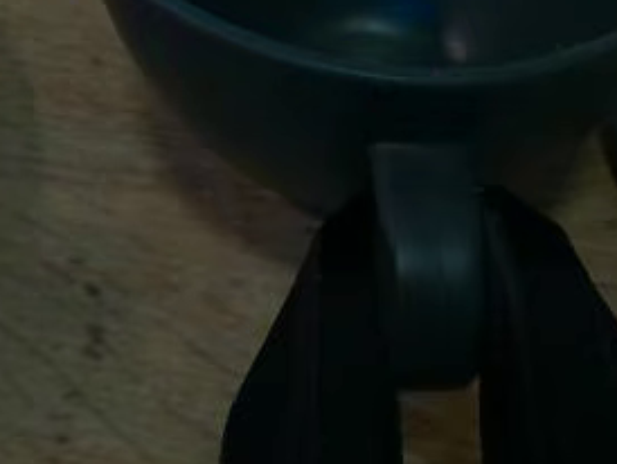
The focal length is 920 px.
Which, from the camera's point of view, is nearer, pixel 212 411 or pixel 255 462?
pixel 255 462

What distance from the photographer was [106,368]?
15.3 cm

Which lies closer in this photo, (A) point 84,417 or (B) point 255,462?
(B) point 255,462

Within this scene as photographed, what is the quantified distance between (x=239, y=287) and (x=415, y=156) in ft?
0.223

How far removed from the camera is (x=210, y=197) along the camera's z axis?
173mm

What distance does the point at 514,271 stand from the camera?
0.084m

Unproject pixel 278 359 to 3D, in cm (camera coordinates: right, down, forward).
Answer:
(-0.3, 1.1, 8.1)

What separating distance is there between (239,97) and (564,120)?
0.131ft

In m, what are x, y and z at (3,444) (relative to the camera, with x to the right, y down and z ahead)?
(-0.047, 0.032, 0.146)

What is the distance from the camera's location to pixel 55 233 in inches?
6.59

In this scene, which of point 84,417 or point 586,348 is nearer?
point 586,348

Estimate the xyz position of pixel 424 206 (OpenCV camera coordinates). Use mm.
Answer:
(12, -3, 93)

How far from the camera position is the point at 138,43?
0.376ft

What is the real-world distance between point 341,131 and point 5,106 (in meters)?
0.101

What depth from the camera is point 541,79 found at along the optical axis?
0.101 metres

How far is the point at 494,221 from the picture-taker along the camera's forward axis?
91 millimetres

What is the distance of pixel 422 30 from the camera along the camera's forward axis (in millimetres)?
176

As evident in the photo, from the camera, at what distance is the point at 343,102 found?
10.1 centimetres

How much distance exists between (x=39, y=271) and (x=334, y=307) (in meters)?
0.093

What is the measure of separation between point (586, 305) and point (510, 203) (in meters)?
0.016
